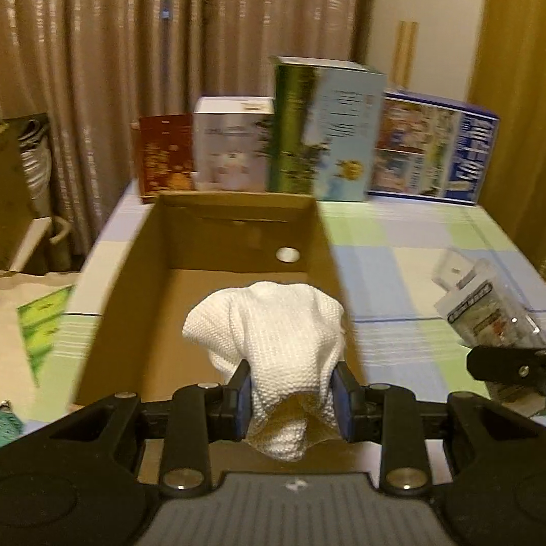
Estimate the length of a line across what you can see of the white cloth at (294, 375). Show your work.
Physical span ≈ 7.3 cm
Opposite edges: (242, 288), (332, 436)
Span in pixels = √((332 - 242)² + (436 - 288)²) = 173 px
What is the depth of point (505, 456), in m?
0.060
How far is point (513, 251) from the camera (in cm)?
70.1
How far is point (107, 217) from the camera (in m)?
1.674
